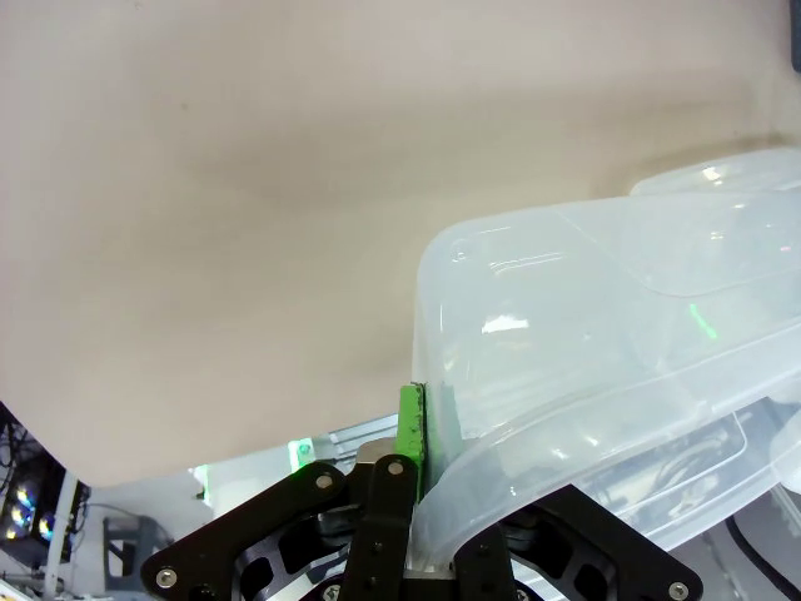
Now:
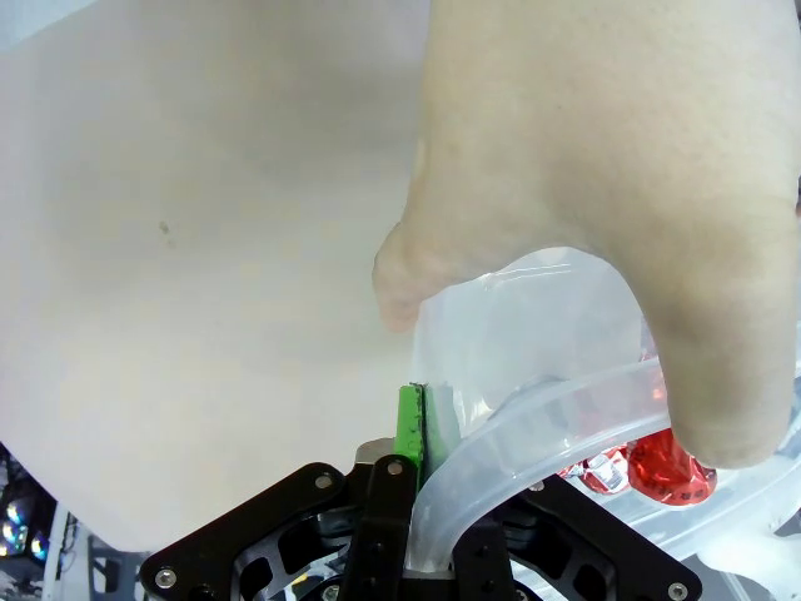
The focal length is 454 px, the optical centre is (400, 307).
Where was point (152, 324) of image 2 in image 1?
[103, 117]
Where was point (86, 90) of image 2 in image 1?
out of view
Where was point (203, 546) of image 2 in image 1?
on the gripper
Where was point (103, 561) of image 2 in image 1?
[119, 544]
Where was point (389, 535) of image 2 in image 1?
on the gripper
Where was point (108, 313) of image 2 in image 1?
[55, 110]
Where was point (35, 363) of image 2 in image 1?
out of view
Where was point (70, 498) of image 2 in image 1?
[23, 407]
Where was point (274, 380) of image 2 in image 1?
[251, 188]
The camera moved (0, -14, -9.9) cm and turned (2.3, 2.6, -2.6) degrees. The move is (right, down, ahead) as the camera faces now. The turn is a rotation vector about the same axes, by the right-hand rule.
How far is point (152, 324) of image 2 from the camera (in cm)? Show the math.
Same point in image 1: (103, 117)
Lens distortion: too large to triangulate
Depth by eye ≈ 33.2 cm
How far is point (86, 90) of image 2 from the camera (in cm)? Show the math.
Same point in image 1: out of view, so can't triangulate
Depth by eye ≈ 22.5 cm
